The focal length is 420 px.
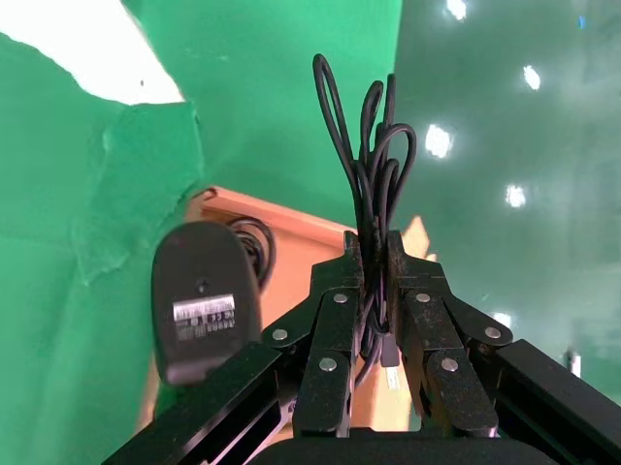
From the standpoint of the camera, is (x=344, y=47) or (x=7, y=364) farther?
(x=344, y=47)

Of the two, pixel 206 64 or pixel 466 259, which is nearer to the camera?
pixel 206 64

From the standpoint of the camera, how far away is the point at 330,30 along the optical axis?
433 mm

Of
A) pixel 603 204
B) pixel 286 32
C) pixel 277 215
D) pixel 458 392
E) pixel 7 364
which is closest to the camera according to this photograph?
pixel 458 392

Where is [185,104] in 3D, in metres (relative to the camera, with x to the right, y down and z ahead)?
(-0.098, -0.102, 0.344)

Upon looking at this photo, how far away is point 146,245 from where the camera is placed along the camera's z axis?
319 millimetres

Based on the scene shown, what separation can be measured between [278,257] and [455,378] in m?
0.30

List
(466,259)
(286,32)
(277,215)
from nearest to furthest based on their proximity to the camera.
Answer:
(277,215) < (286,32) < (466,259)

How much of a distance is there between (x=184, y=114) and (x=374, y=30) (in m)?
0.25

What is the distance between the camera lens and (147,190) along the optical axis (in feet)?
1.06

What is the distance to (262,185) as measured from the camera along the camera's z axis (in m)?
0.38

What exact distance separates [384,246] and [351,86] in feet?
1.11

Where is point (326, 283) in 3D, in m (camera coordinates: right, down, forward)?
(0.005, 0.015, 0.123)

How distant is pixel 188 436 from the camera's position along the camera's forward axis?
7.5 cm

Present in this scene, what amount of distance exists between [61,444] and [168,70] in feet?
0.90

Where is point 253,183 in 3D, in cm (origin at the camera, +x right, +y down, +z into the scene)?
(-4.9, -4.2, 37.3)

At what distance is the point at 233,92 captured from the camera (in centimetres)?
36.8

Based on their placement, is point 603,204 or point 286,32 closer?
point 286,32

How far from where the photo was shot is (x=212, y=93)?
357 mm

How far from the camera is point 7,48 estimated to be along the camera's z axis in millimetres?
283

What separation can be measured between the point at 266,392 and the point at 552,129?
2380 millimetres

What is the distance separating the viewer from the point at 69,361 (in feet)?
0.94
